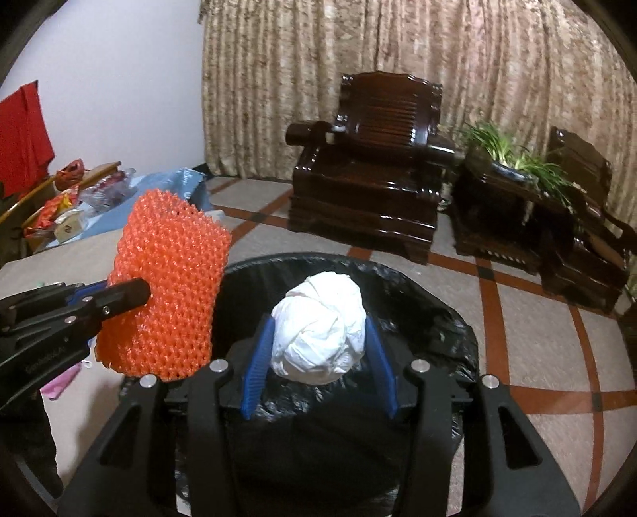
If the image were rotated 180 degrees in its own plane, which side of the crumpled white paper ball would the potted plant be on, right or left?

Left

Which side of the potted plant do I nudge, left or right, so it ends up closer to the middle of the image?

Right

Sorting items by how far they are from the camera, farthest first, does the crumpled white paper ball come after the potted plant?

Yes

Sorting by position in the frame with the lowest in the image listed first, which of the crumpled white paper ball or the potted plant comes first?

The crumpled white paper ball

